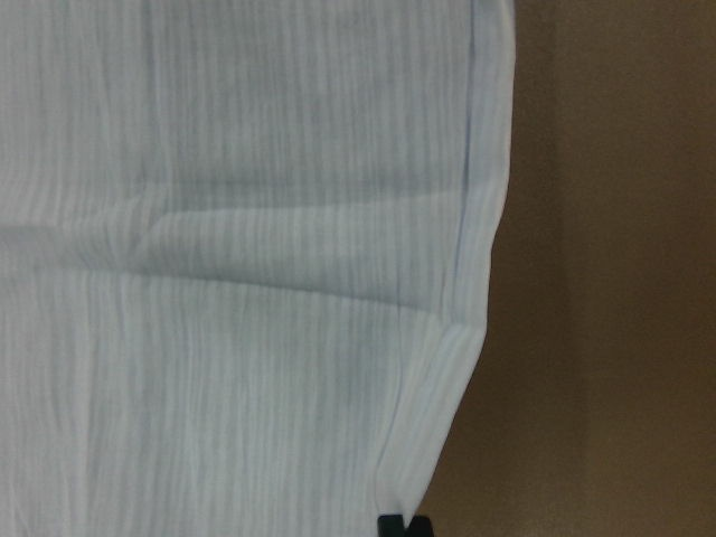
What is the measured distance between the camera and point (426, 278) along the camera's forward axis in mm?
189

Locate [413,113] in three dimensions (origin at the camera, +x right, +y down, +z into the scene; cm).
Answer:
(1.9, -5.5, 18.5)

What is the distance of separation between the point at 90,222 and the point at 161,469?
100mm

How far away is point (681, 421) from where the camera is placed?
0.614 feet

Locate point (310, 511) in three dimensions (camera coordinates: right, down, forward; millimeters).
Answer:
(-19, 95, 200)

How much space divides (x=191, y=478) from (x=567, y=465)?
144 mm

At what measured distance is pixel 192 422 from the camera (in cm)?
20.1

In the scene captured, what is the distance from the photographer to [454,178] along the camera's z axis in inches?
7.31

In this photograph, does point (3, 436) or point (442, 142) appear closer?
point (442, 142)

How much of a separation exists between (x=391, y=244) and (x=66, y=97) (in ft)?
0.437

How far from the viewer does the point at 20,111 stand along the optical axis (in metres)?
0.193

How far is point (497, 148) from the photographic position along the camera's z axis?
0.184m

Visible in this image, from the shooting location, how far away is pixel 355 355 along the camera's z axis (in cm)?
19.3

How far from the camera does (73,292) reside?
19.8 centimetres

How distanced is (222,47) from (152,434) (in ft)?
0.490

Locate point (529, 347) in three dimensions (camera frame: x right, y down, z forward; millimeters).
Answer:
(62, 29, 189)

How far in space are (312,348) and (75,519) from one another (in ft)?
0.399

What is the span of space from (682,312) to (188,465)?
7.61 inches

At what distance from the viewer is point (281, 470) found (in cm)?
20.0
